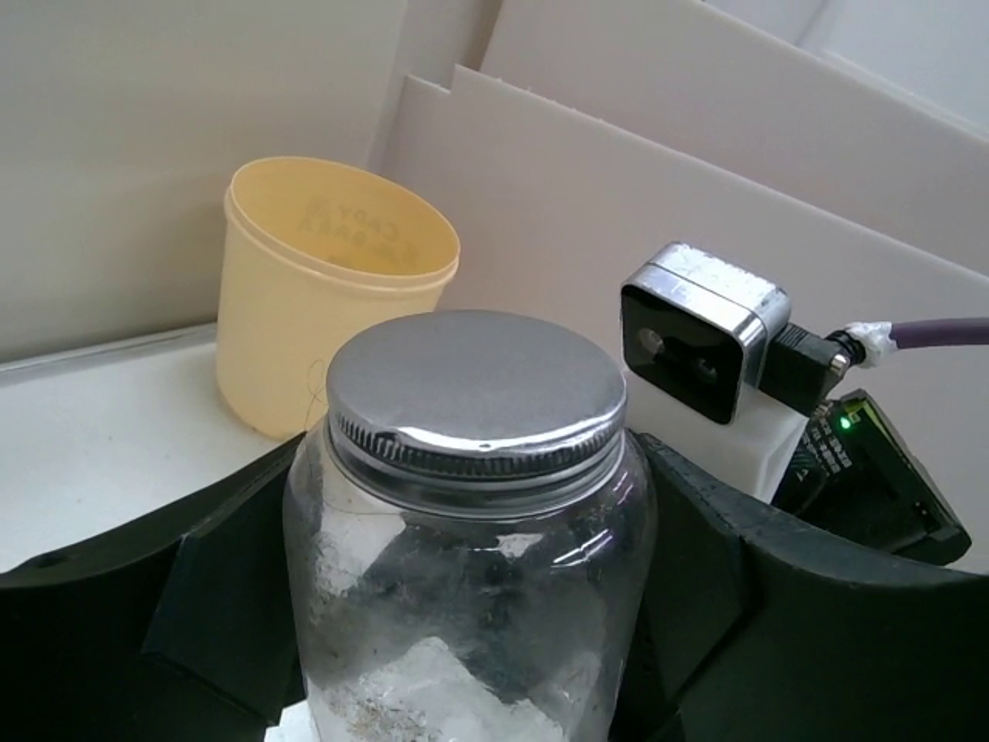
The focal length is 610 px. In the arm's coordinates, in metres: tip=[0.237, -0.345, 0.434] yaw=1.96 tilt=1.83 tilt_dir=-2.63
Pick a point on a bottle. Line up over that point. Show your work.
Bottle: at (472, 506)
Spot straight below the gripper: (475, 445)
Offset right in the picture ≈ -0.008 m
Offset up in the picture ≈ -0.046 m
Picture right, in the arm's axes = (cos(yaw), sin(yaw)) = (cos(1.96), sin(1.96)) = (-0.379, 0.925)
Picture up, in the arm's axes = (-sin(yaw), cos(yaw)) = (-0.925, -0.379)
Move = offset right · picture right + offset up · picture up = -0.008 · (-0.379, 0.925) + (-0.046) · (-0.925, -0.379) = (0.046, 0.010) m
New position = tip + move = (0.237, -0.345) + (0.046, 0.010) = (0.283, -0.335) m
Distance to move = √(0.046² + 0.010²) = 0.047 m
Lined up before moving (within 0.02 m)? 0.047 ≥ 0.02, so no
